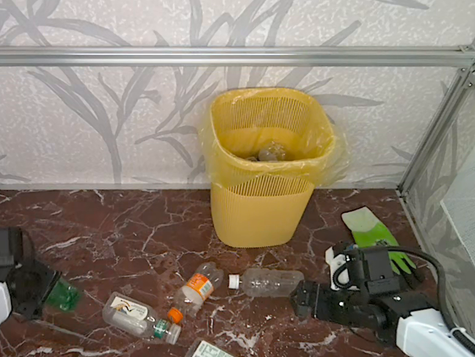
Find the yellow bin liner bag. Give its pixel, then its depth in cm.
(246, 131), 109.7 cm
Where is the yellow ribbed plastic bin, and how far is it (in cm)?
(271, 150), 108.1 cm
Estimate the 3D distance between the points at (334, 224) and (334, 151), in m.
0.322
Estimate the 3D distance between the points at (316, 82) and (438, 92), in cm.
29.3
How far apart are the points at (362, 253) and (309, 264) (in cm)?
38.9
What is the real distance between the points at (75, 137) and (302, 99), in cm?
56.9
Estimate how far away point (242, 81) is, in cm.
104.7
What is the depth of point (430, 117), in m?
1.120
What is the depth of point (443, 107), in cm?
107.9
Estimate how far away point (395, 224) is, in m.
1.163
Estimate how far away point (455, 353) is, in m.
0.527
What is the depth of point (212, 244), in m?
1.125
